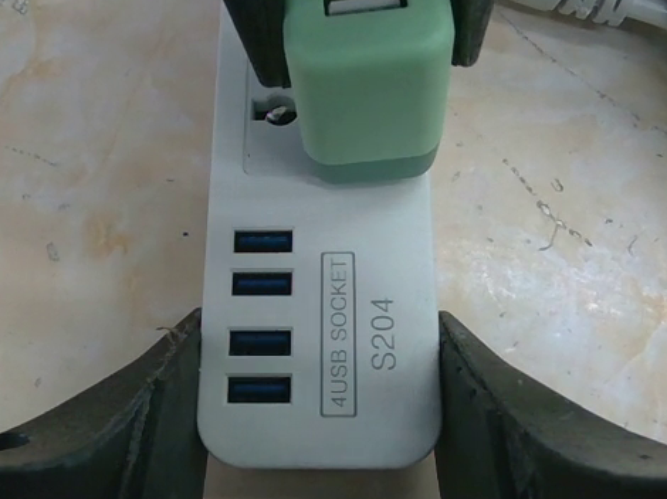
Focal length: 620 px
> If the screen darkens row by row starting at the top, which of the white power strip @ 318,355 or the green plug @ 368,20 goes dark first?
the green plug
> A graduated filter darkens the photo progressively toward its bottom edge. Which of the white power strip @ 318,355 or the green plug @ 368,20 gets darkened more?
the white power strip
